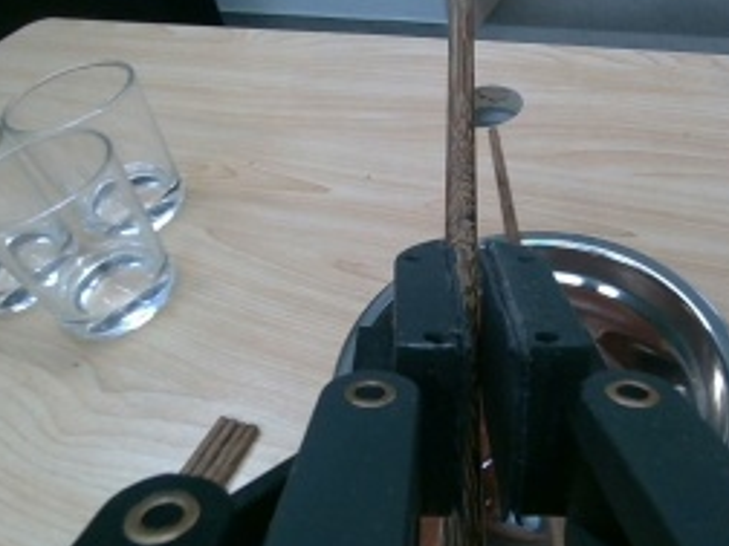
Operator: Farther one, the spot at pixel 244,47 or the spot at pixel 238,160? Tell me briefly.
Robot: the spot at pixel 244,47
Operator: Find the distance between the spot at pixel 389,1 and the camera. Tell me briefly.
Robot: Close to 163.2 cm.
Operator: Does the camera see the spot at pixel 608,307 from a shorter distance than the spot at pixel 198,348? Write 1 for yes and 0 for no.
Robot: 1
